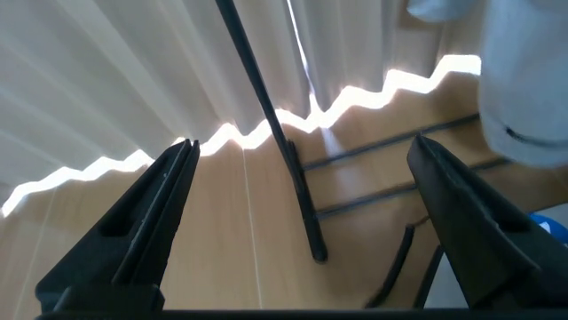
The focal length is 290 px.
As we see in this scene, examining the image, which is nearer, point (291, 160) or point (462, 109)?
point (291, 160)

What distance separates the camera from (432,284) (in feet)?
2.22

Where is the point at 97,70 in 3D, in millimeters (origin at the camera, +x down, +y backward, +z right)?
(-225, -718, -461)

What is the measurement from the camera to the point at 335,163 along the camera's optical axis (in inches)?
36.24

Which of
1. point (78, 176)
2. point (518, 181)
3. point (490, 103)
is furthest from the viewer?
point (78, 176)

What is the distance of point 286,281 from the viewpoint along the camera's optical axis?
0.78 meters

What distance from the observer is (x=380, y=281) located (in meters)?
0.72

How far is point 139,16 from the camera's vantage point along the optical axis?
63.8cm

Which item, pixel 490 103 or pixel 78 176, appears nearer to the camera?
pixel 490 103

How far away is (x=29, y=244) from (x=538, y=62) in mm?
1438

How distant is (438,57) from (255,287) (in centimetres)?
90.0

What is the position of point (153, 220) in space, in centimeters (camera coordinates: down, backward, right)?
(2.8, -13.2, -5.9)

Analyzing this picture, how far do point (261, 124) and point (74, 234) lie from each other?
0.72 meters

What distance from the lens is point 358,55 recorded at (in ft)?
2.79

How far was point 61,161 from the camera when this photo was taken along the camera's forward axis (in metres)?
0.94

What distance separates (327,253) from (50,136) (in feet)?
2.90

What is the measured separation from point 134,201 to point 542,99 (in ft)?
2.00

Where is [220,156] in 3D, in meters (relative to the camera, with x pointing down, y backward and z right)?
(-0.015, -1.023, -0.212)

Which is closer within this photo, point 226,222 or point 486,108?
point 486,108

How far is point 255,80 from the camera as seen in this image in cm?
49.9

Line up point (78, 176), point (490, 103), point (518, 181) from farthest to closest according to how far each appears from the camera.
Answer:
point (78, 176), point (518, 181), point (490, 103)

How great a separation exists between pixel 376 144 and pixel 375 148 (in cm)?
1.6

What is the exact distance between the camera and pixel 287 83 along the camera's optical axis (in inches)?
33.66
